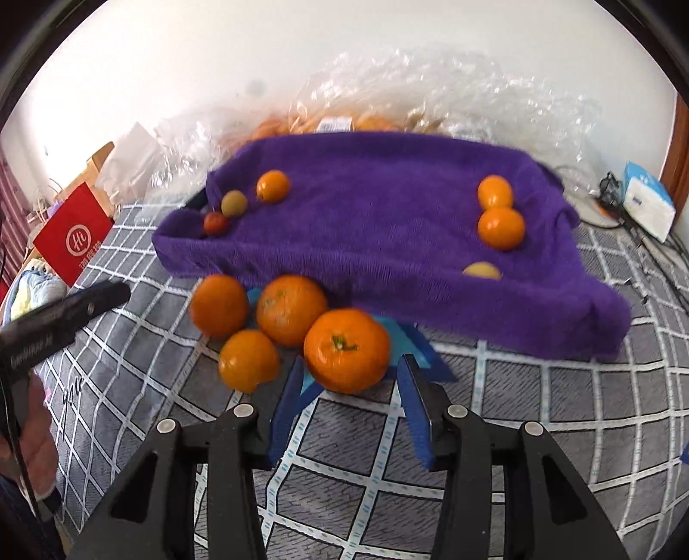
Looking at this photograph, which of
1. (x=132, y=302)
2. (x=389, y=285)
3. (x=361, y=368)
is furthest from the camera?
(x=132, y=302)

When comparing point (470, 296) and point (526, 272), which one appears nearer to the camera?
point (470, 296)

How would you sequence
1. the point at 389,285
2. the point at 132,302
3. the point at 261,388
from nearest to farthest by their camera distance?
the point at 261,388
the point at 389,285
the point at 132,302

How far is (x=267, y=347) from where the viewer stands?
0.129 meters

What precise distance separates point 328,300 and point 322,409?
0.203 ft

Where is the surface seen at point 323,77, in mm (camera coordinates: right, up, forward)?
(-38, 318, 293)

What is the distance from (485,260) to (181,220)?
10.05 inches

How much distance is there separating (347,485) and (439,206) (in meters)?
0.209

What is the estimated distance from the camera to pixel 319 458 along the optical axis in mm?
109

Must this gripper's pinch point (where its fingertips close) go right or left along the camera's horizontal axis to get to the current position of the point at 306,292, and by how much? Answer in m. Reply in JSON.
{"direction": "left", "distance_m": 0.023}

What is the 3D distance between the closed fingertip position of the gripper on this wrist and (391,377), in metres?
0.022

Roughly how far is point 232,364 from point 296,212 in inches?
5.87

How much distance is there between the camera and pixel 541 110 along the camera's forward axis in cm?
21.1

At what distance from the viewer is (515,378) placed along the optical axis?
4.66 inches

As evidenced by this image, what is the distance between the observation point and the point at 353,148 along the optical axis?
0.878 feet

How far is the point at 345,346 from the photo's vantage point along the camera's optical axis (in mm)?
112

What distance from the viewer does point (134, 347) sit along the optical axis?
0.159 meters

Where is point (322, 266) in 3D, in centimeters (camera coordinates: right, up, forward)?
(-1.4, 1.5, 14.0)

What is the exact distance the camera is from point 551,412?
0.101 m

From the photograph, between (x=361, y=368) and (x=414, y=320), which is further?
(x=414, y=320)

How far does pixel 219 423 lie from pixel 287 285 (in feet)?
0.283

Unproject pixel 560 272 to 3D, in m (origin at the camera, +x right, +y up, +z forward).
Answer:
(0.134, 0.013, 0.128)

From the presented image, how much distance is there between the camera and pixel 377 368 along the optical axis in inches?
4.44

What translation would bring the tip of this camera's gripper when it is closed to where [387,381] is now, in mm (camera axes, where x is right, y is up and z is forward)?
(19, -9, 2)

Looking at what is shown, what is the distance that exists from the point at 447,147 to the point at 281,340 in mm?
249

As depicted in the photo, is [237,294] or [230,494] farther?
[237,294]

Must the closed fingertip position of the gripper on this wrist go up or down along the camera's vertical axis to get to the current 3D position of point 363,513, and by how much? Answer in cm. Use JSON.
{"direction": "down", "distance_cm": 6.3}
